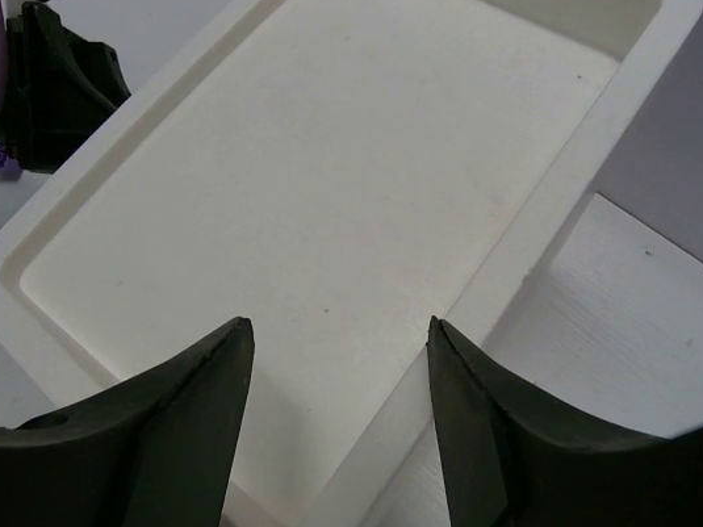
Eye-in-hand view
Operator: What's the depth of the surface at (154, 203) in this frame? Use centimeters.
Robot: Depth: 23.0 centimeters.
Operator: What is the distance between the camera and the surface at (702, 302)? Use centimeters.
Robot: The depth is 41.6 centimeters.
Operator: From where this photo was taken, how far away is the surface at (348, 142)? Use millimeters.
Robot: I'd estimate 229 millimeters.
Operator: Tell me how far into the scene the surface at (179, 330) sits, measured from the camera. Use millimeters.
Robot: 205 millimeters or so.
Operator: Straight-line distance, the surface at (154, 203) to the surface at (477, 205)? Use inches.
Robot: Roughly 5.5 inches in a straight line.
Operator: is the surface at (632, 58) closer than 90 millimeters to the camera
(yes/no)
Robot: No
